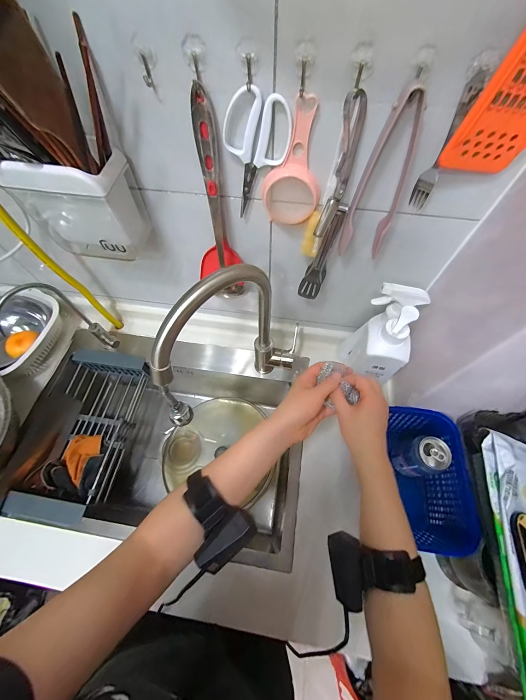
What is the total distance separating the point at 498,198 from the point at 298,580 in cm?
68.3

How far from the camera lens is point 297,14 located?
0.845 ft

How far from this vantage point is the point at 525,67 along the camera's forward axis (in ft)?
0.79

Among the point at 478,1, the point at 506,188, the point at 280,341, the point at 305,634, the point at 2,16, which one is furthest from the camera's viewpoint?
the point at 280,341

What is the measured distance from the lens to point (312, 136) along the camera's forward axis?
348 mm

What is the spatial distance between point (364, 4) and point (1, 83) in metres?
0.34

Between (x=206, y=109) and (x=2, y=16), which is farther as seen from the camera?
(x=206, y=109)

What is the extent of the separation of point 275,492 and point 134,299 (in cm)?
63.5

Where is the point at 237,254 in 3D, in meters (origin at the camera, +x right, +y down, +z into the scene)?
(-0.047, -0.180, 0.512)

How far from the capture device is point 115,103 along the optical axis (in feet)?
1.10

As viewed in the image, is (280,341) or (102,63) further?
(280,341)

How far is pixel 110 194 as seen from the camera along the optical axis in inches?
14.31

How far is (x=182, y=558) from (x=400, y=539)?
0.829 ft

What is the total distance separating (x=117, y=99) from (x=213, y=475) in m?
0.48

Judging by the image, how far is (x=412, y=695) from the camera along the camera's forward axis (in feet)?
0.79

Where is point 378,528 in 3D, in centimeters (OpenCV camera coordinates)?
(13.6, 21.1, 32.0)

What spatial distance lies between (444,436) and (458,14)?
583 mm

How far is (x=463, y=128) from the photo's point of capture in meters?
0.28

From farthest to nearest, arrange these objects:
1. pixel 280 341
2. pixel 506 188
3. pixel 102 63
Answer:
pixel 280 341
pixel 506 188
pixel 102 63

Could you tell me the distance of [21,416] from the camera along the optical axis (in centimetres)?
63.8

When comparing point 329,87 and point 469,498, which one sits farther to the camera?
point 469,498

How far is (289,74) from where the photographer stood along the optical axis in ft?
0.95

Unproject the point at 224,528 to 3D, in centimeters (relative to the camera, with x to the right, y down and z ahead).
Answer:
(-4.3, 19.7, 30.0)
